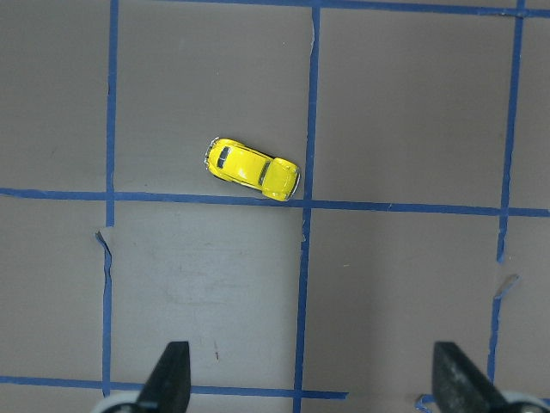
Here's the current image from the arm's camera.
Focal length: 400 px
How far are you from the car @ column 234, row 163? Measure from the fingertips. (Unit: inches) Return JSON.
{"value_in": 12.3}

